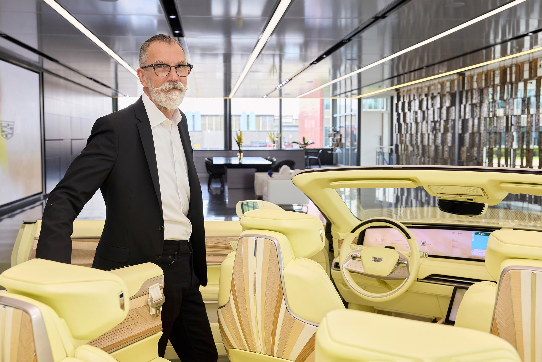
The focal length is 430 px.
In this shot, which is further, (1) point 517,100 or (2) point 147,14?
(1) point 517,100

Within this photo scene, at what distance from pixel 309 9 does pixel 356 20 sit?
0.96 m

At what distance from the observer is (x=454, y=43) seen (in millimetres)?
8180

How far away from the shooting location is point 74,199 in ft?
4.54

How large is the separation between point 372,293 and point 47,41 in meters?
7.92

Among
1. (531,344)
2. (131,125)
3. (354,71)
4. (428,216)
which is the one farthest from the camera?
(354,71)

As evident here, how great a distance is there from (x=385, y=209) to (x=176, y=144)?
201cm

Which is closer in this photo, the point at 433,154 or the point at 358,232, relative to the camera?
the point at 358,232

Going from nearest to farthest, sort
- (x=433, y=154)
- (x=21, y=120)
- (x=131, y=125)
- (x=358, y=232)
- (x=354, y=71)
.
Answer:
(x=131, y=125) → (x=358, y=232) → (x=21, y=120) → (x=354, y=71) → (x=433, y=154)

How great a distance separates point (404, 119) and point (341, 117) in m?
5.21

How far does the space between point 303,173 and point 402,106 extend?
15.5 metres

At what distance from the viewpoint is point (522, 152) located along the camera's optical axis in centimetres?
1011

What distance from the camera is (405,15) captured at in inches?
243

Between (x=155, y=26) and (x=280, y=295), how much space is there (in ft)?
20.3

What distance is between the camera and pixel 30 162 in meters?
10.1

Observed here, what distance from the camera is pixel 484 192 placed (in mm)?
1750

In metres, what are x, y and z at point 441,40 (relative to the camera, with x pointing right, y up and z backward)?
(3.11, 2.55, -7.90)

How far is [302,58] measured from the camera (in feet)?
32.0

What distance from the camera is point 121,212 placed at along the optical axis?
1608 millimetres

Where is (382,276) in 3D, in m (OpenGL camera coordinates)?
(0.55, -0.48, -2.16)

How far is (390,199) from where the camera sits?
9.98m

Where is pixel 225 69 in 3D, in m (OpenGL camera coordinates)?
(-1.18, 2.89, -11.34)

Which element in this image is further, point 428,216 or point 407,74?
point 407,74
